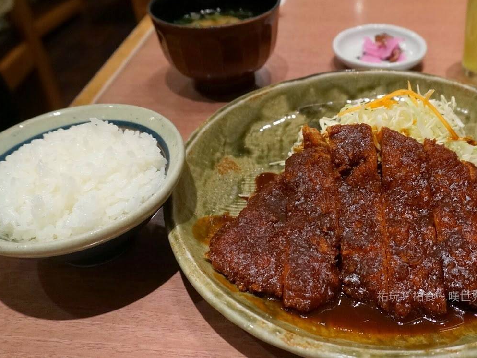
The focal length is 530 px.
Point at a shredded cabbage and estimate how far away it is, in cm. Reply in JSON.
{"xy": [415, 124], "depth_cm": 35.4}
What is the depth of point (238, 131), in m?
0.355
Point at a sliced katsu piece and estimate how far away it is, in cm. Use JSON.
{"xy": [410, 230], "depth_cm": 28.3}
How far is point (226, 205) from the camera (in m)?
0.313
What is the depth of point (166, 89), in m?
0.429
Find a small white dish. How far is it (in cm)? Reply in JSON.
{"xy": [355, 46], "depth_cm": 46.4}
